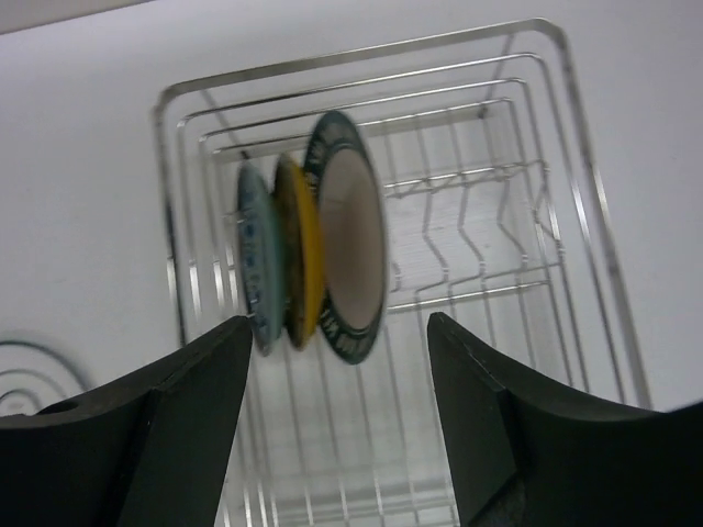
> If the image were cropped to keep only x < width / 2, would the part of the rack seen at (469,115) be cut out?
Yes.
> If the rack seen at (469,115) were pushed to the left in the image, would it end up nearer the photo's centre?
Yes.
